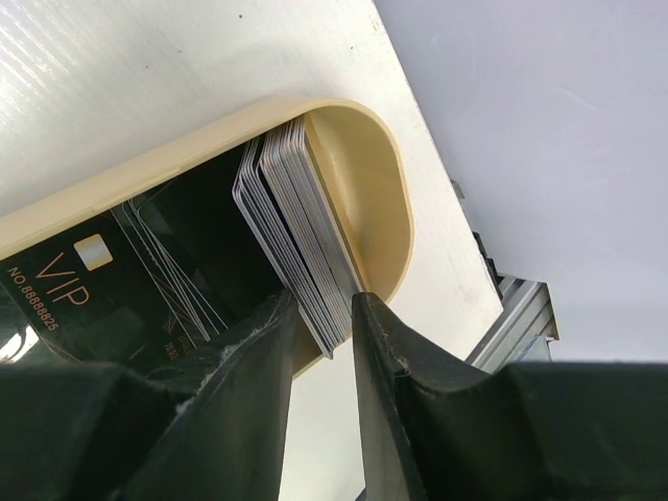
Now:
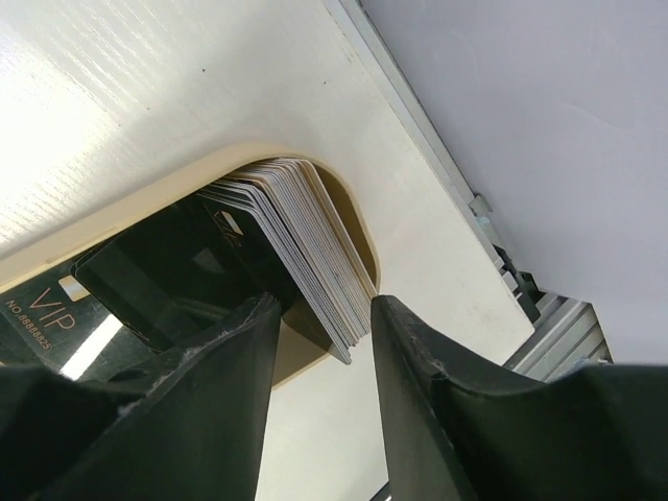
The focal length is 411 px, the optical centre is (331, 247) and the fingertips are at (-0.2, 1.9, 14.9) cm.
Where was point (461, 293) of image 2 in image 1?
[450, 273]
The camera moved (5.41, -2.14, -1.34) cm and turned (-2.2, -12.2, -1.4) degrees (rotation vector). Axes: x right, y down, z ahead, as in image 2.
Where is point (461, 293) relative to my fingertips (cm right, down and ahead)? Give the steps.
Match in image 1: (450, 273)
Lens distortion: small
Without the rotation = (450, 273) rotated by (2.2, 12.2, 1.4) degrees = (552, 263)
Shift in x = 552 - 461 = 91 px
Pixels from centre = 552 - 331 = 221 px
Depth = (focal length * move right - pixels from centre * move ahead) / shift = (411 * 5.41 - 221 * (-1.34)) / 91 = (2223.51 - (-296.14)) / 91 = 2519.65 / 91 = 27.7 cm
Right of the camera = (x - centre x) * depth / focal length = (461 - 331) * 27.7 / 411 = 8.8 cm
Down from the camera = (y - centre y) * depth / focal length = (293 - 247) * 27.7 / 411 = 3.1 cm
Offset = (right, down, depth) - fingertips = (8.8, 3.1, 27.7) - (-0.2, 1.9, 14.9) = (9.0, 1.2, 12.8) cm
Between the fingers? no
